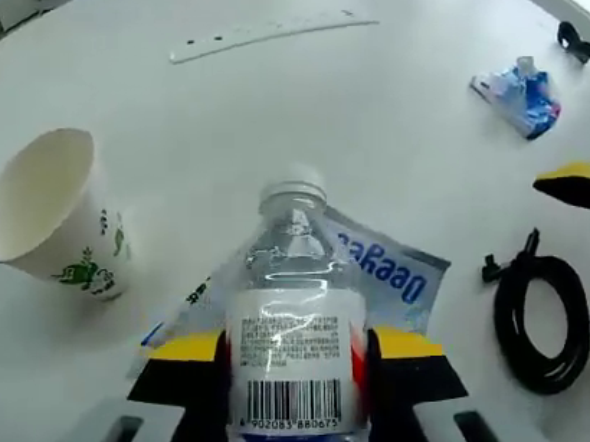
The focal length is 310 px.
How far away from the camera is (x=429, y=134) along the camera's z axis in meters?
0.241

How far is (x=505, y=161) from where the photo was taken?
234mm

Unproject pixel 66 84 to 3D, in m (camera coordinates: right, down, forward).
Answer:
(-0.274, -0.160, 0.262)

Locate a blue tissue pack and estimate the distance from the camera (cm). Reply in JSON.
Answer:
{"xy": [521, 97], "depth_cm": 24.2}

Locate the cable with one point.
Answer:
[541,317]

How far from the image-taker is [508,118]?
0.267 meters

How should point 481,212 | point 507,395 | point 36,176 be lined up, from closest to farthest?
point 36,176, point 507,395, point 481,212

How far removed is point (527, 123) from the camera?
0.813 feet

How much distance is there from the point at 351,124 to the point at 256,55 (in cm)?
13.7

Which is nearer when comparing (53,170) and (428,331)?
(53,170)

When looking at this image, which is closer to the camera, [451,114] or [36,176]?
[36,176]

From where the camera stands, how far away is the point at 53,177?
0.121m

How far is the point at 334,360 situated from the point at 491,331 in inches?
5.31

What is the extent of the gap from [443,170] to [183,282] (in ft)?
0.673

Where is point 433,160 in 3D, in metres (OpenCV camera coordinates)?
(0.112, -0.047, 0.225)

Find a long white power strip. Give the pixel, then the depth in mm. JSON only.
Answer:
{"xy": [274, 33], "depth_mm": 314}

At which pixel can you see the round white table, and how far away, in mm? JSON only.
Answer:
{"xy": [229, 124], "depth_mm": 230}

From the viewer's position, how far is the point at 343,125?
0.776 feet

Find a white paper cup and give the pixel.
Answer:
[56, 216]

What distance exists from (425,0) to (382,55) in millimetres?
339

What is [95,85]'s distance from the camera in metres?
0.258

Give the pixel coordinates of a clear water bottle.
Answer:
(294, 281)

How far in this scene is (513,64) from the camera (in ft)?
1.174
